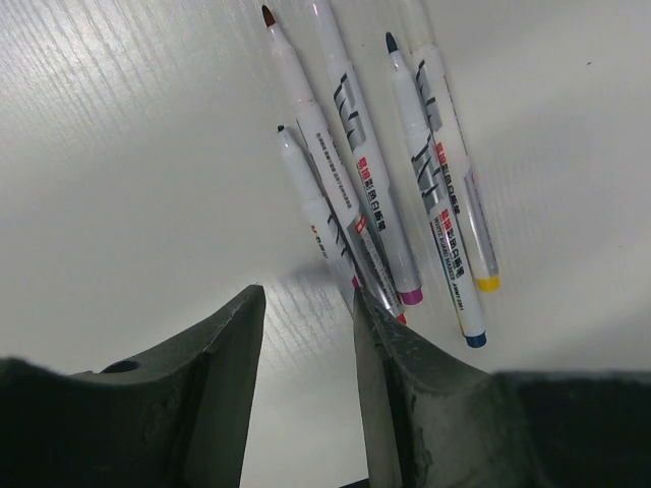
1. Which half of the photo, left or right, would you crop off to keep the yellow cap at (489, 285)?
left
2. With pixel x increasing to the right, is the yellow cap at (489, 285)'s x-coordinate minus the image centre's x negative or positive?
positive
